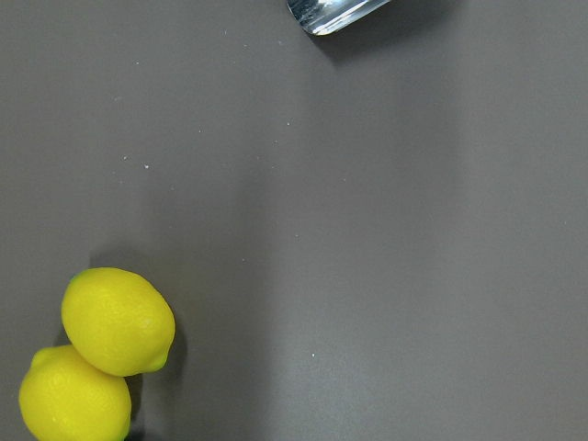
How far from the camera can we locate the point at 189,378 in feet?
1.132

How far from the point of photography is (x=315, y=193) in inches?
13.03

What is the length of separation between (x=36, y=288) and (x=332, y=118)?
28.2 cm

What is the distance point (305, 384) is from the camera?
0.337m

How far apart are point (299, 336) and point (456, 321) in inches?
4.78

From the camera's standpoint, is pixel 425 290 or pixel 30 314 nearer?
pixel 425 290

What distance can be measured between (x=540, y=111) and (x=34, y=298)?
1.406ft

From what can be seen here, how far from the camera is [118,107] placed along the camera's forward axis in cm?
34.4

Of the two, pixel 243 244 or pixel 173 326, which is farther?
pixel 243 244

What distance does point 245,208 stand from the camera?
33.7cm

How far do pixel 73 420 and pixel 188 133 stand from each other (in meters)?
0.221

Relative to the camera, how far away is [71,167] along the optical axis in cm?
35.0

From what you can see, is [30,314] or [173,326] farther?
[30,314]

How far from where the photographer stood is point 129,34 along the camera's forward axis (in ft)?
1.122

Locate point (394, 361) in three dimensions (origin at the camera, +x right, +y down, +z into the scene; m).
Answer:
(0.077, 0.110, 0.330)

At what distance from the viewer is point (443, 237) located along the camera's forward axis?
12.72 inches

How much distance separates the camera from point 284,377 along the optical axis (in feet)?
1.109

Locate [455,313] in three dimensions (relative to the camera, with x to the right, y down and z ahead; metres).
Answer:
(0.122, 0.072, 0.324)

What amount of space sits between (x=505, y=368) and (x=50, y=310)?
368 millimetres

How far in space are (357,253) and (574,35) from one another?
0.225 m

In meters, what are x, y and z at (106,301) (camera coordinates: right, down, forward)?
(-0.130, 0.057, 0.291)
